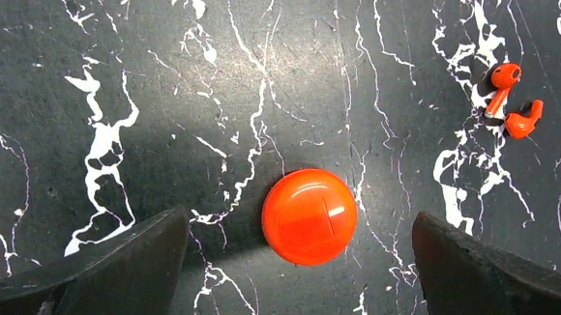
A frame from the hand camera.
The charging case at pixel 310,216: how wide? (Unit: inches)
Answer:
I'd estimate 1.9 in.
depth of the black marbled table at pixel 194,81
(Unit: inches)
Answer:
Depth: 7.2 in.
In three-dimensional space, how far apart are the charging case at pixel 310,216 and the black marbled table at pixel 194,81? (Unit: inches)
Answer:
I get 3.4 in.
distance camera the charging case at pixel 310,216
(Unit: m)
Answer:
The depth is 0.184 m.
